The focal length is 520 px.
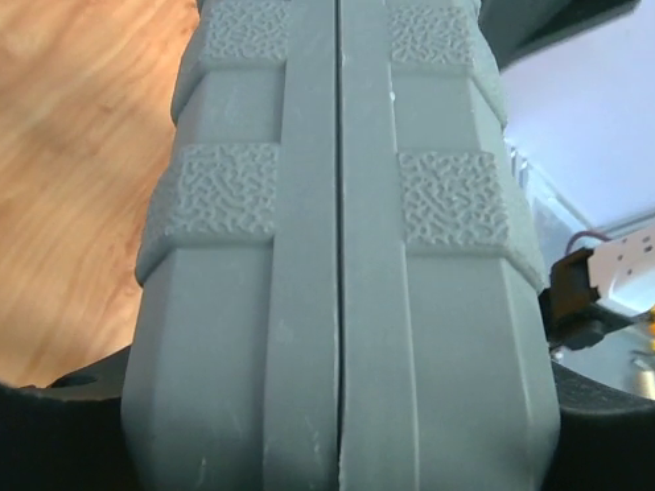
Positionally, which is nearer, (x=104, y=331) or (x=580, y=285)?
(x=104, y=331)

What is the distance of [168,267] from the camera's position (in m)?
0.072

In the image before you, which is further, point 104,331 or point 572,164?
point 572,164

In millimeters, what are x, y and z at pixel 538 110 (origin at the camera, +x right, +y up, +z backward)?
(308, 198, -734)

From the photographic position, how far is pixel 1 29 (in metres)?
0.371

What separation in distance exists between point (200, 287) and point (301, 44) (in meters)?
0.047

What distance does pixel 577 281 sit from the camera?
0.519m

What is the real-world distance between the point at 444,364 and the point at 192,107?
5.9cm

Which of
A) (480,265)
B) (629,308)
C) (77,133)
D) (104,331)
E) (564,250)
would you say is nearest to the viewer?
(480,265)

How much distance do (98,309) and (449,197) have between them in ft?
1.075

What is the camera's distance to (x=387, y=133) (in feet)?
0.265

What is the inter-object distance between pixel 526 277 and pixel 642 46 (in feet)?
2.312

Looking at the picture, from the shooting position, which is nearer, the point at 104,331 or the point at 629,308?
the point at 104,331

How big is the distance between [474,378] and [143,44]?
0.460 meters

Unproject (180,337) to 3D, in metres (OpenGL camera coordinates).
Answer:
(-0.018, -0.011, -0.066)

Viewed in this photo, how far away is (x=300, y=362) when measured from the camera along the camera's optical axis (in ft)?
0.202

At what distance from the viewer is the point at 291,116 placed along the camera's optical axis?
83mm

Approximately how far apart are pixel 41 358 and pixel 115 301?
0.186ft

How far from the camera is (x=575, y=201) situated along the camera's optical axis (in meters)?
0.857

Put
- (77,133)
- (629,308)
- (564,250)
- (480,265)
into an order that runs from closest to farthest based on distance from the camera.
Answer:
(480,265) → (77,133) → (629,308) → (564,250)

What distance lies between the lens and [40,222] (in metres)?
0.346

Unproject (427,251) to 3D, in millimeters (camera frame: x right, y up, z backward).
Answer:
(14, -1, -71)

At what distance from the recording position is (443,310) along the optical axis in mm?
67
